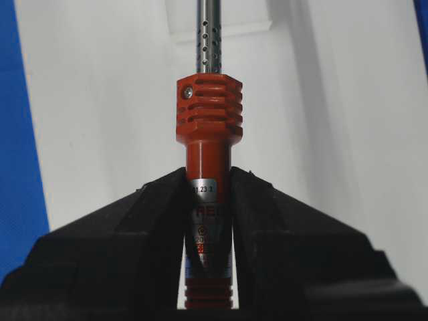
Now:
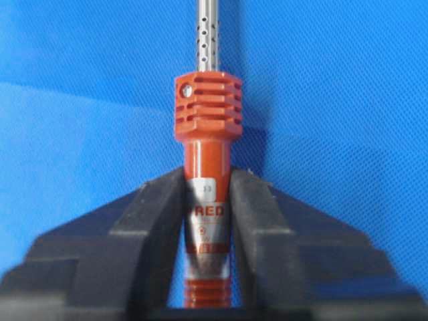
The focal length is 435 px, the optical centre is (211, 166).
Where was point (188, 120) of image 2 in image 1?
moved
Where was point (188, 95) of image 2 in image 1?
moved
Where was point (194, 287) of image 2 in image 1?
moved
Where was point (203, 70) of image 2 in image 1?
moved
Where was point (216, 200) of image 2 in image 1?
moved
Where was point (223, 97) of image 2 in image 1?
moved
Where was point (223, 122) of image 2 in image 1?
moved
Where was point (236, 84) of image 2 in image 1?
moved
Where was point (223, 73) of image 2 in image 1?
moved
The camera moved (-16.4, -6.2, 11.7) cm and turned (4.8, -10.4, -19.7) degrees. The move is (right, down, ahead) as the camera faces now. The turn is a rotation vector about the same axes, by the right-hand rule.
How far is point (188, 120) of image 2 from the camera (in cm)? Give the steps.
In image 1: it moved, so can't triangulate
Estimated depth ≈ 15.2 cm
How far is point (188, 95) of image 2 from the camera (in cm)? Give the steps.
In image 1: it moved, so can't triangulate
Estimated depth ≈ 15.4 cm
